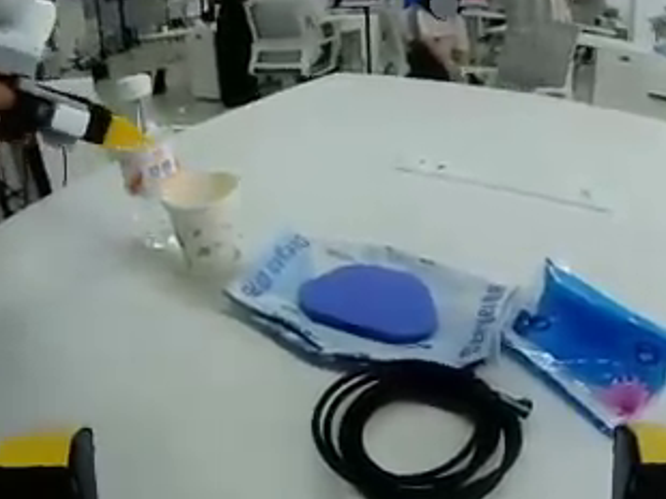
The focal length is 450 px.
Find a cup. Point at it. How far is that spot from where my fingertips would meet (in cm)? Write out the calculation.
Where the fingertips would meet: at (388, 424), depth: about 12.8 cm
Cup: at (207, 241), depth: about 37.4 cm
Forward = object depth - fingertip depth = 37.4 - 12.8 = 24.6 cm
Right of the fingertips: about -13.4 cm
Down from the fingertips: about -5.3 cm
Total distance = sqrt(forward^2 + right^2 + down^2) = sqrt(24.6^2 + (-13.4)^2 + (-5.3)^2) = 28.5 cm
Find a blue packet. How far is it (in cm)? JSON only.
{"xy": [609, 355], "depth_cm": 26.9}
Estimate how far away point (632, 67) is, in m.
2.471
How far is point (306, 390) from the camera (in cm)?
28.8
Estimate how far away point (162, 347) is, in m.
0.322
